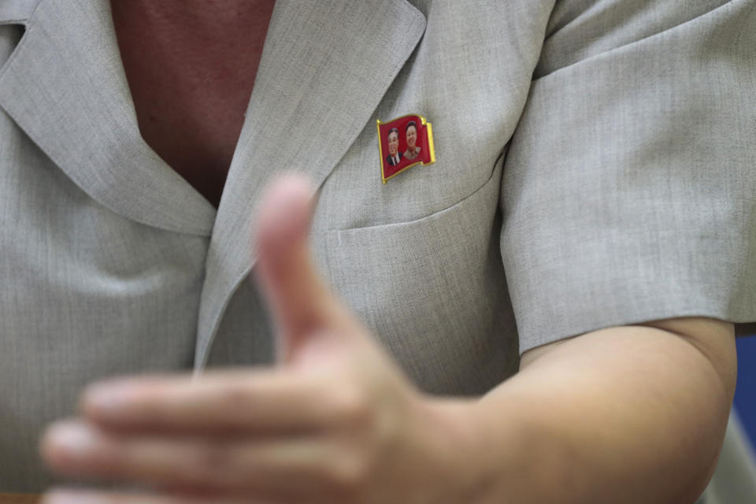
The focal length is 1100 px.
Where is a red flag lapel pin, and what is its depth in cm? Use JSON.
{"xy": [404, 144], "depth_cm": 41.7}
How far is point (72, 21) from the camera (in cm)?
43.6
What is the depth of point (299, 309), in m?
0.246
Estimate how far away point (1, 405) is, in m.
0.447
